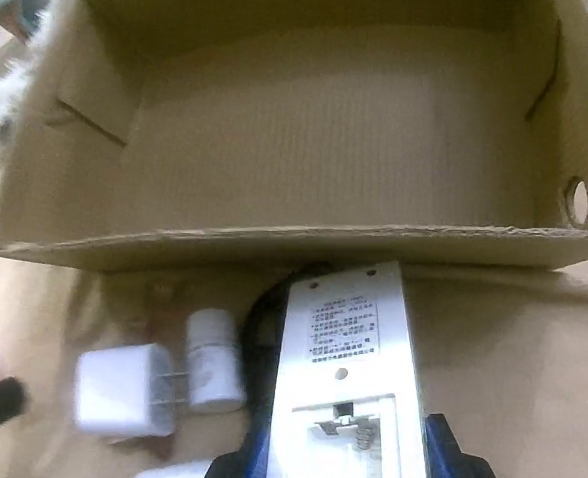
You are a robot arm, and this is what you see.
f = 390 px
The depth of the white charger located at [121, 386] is 14.9 centimetres.
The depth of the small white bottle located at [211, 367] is 16.5 centimetres.
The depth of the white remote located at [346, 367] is 11.1 centimetres.
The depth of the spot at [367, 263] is 14.9 centimetres.
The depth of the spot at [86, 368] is 15.7 centimetres.
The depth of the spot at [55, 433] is 18.5 centimetres.
